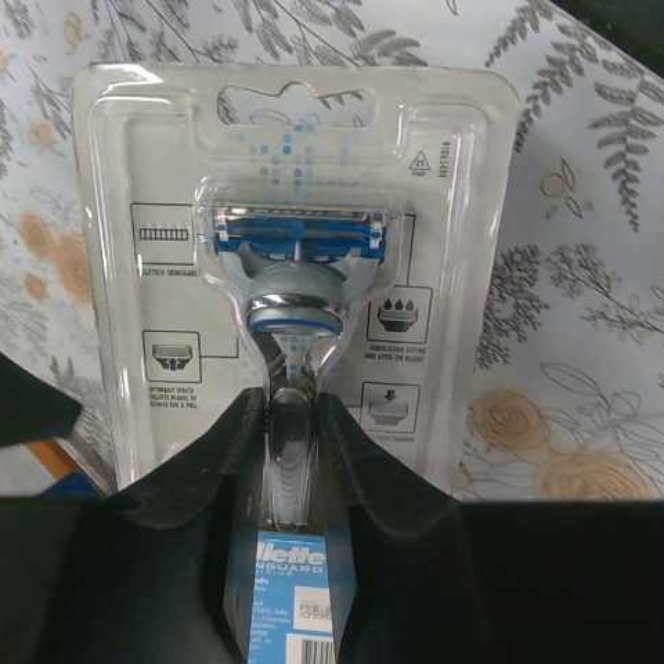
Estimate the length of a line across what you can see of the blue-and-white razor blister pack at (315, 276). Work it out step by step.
True size ≈ 10.1 cm
Opposite edges: (92, 273), (489, 279)
Size in the image = √((489 − 92)² + (279 − 273)²) = 397 px
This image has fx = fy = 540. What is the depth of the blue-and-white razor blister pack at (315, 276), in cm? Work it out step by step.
Depth = focal length × true size ÷ size in the image = 540 × 10.1 ÷ 397 = 13.7 cm
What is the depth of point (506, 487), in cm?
22.1
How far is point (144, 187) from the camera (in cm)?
13.1
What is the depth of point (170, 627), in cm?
4.9
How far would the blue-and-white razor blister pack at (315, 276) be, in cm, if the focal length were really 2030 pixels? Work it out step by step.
Depth = focal length × true size ÷ size in the image = 2030 × 10.1 ÷ 397 = 51.6 cm
